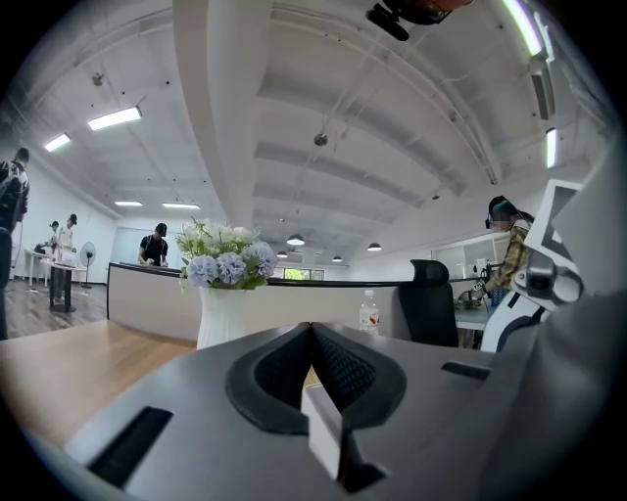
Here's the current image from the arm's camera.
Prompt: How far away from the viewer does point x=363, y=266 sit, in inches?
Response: That's 241.9 inches.

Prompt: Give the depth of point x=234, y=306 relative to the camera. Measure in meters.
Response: About 0.210 meters from the camera.

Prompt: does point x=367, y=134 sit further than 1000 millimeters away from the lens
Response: Yes

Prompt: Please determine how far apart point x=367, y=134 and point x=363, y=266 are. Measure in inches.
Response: Around 197.5 inches.

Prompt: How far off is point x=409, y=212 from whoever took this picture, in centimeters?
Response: About 475.0 centimeters.

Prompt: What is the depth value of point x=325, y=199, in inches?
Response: 168.4 inches or so.

